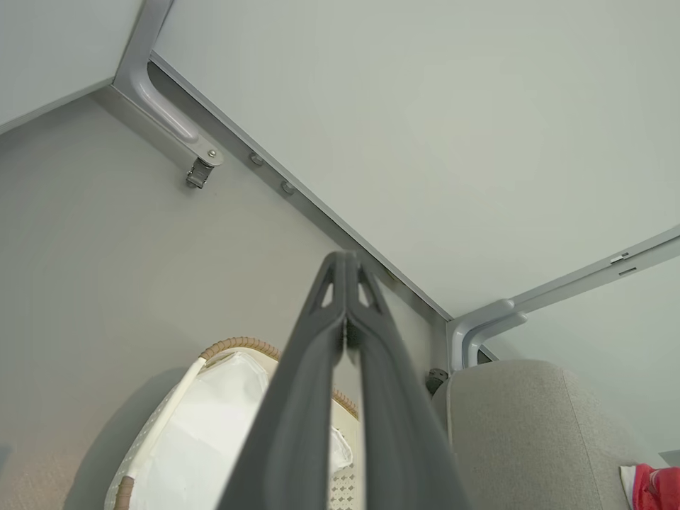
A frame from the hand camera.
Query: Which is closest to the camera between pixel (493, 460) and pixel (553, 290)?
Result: Pixel (493, 460), it seems.
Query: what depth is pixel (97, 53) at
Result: I'd say 44.2 cm.
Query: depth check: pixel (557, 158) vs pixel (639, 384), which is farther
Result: pixel (639, 384)
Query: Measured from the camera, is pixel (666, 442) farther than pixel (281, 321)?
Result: Yes.
